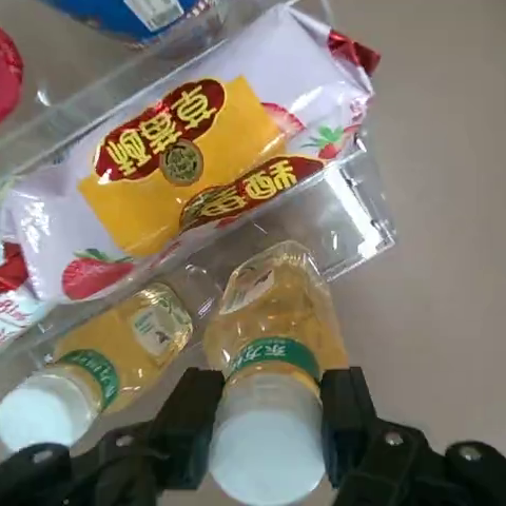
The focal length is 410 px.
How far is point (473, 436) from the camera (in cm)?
37.5
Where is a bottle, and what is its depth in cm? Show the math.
Position in the image: (113, 357)
Edge pixels: (66, 335), (119, 409)
Span in the image = sqrt((119 - 66)**2 + (409 - 335)**2) = 91 px
Real span ~ 5.6 cm
Distance from the camera = focal length * real span / span in the image = 410 * 5.6 / 91 = 25.2 cm
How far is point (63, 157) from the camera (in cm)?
17.5
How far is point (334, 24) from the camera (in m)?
0.320
